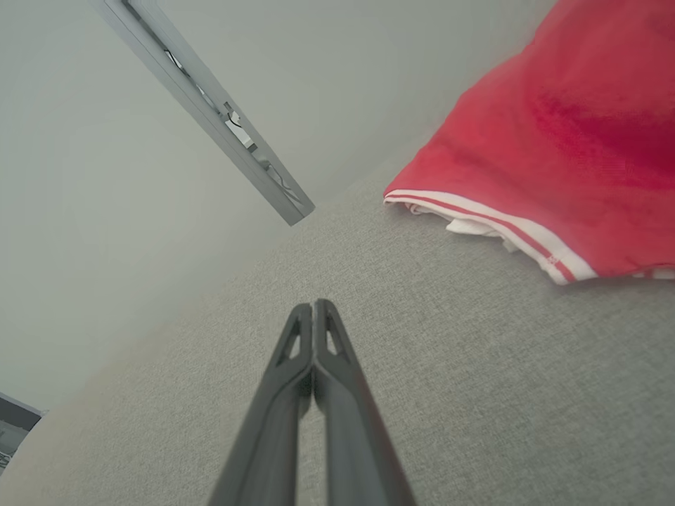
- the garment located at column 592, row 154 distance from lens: 7 in
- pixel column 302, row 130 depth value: 24 in
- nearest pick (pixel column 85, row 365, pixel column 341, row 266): pixel column 341, row 266
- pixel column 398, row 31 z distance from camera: 22 in
